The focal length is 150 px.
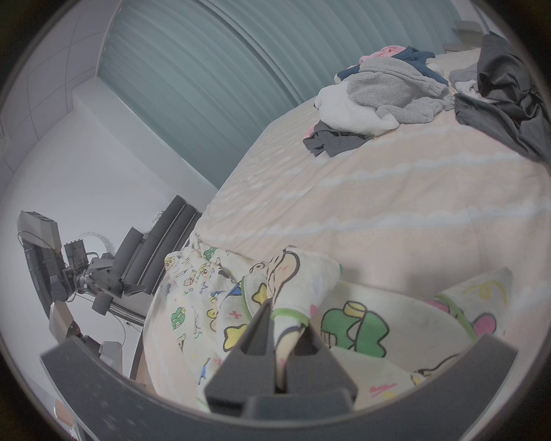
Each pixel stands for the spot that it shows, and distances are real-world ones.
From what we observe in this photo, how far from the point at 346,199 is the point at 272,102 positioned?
1362mm

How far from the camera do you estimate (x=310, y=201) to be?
0.209m

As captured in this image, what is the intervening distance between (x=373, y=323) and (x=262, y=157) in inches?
22.24

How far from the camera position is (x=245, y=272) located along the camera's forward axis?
0.185 meters

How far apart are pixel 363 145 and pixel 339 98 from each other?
10.1 cm

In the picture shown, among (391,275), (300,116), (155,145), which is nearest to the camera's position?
(391,275)

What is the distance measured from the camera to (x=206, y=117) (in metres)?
1.287

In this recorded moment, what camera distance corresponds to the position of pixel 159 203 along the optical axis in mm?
1577

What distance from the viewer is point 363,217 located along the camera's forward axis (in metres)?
0.142

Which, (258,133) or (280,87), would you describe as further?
(258,133)

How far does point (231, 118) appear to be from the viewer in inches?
50.09

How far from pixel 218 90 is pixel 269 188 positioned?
1.430 meters

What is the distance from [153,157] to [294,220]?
2.177 meters

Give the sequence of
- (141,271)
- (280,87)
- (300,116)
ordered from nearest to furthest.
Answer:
(300,116), (280,87), (141,271)

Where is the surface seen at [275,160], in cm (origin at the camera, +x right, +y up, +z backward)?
(0.1, 17.7, -41.9)

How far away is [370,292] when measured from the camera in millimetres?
98

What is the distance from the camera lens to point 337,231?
0.153 metres

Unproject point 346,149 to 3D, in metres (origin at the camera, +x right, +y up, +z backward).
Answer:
(0.125, 0.124, -0.229)

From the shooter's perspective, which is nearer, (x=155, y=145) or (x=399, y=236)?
(x=399, y=236)

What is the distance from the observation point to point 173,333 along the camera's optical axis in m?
0.195

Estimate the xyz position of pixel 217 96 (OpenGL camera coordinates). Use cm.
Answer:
(-54.9, 117.1, -109.2)

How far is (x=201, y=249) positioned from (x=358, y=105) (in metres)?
0.426

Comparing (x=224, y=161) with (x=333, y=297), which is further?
(x=224, y=161)
